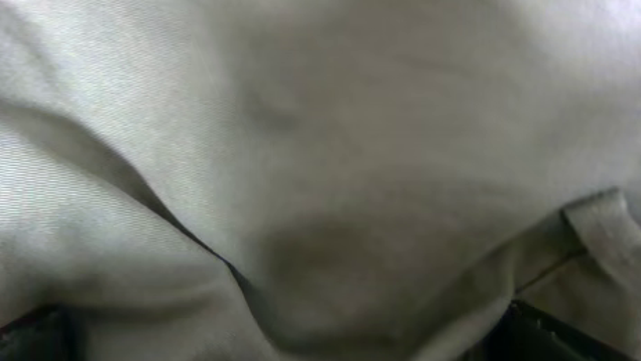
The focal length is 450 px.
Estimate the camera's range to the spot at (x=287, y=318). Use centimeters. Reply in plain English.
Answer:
The camera is 9.4 centimetres from the spot at (x=287, y=318).
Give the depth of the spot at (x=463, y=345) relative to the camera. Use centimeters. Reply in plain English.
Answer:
Somewhere near 9.6 centimetres.
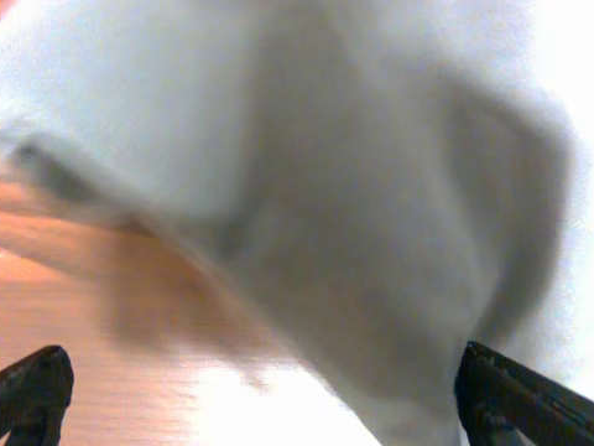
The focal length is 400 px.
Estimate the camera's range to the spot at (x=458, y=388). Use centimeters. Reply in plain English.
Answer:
The camera is 9.6 centimetres from the spot at (x=458, y=388).
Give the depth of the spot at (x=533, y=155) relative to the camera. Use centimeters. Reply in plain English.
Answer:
Somewhere near 13.0 centimetres.
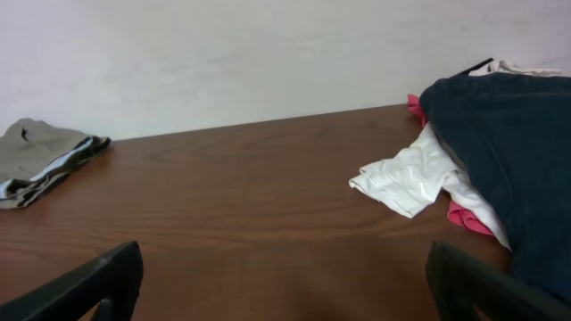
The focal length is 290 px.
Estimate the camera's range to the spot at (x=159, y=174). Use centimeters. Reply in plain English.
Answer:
The camera is 50.6 centimetres from the spot at (x=159, y=174).
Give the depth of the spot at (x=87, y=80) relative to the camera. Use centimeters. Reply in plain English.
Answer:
Somewhere near 61.0 centimetres.
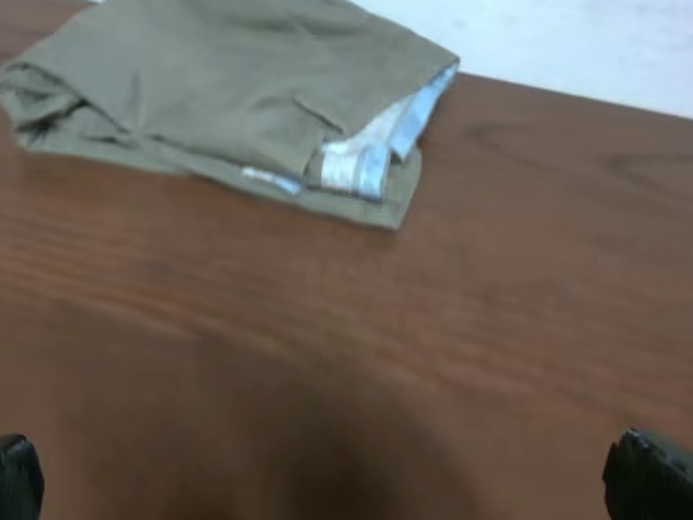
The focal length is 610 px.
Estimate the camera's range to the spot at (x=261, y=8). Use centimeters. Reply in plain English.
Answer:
The camera is 47.2 centimetres from the spot at (x=261, y=8).
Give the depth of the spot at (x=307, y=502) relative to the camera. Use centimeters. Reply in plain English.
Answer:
Somewhere near 26.3 centimetres.
